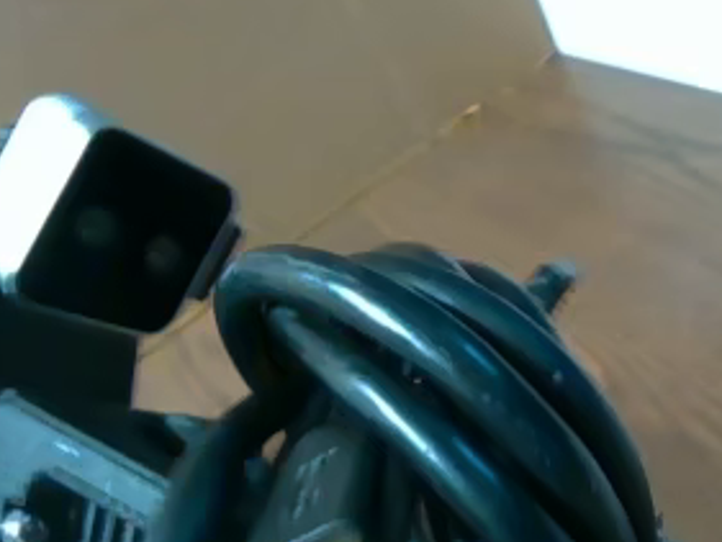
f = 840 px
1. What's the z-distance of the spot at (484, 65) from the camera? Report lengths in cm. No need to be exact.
around 108 cm
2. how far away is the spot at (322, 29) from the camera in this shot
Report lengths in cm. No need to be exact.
around 99 cm
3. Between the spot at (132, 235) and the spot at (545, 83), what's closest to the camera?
the spot at (132, 235)
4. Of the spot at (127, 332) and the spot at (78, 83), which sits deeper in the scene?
the spot at (78, 83)
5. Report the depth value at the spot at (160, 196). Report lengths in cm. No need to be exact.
around 20 cm
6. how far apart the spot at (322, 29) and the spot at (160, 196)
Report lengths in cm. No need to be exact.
around 83 cm
